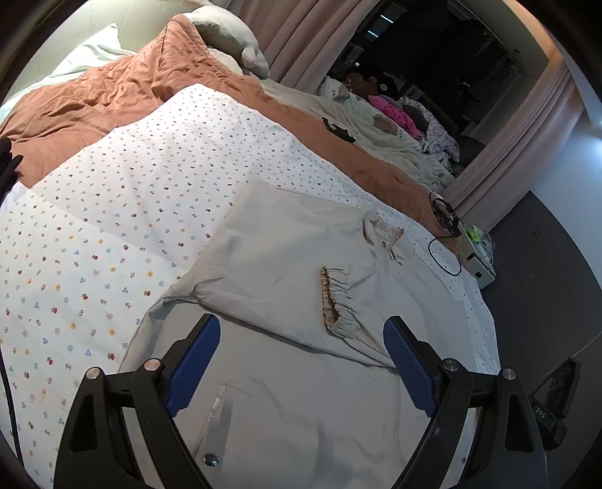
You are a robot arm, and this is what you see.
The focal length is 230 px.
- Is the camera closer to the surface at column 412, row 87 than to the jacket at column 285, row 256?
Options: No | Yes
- No
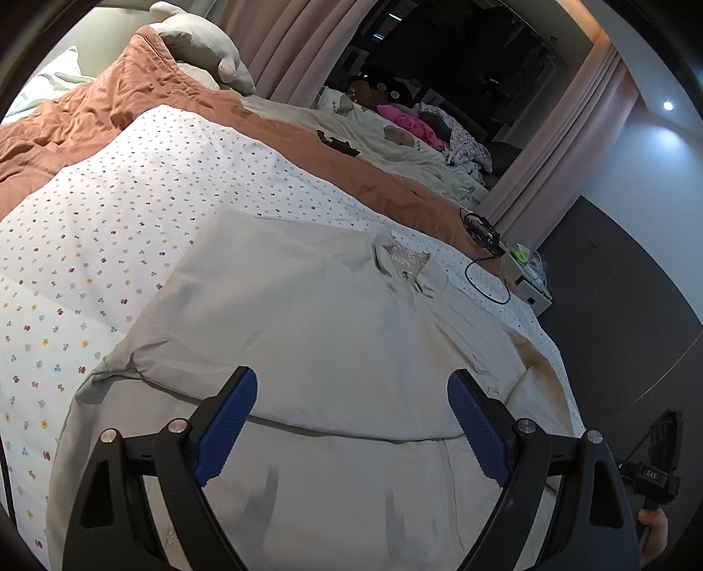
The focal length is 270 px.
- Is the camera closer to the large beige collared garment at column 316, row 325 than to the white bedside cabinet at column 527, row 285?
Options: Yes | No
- Yes
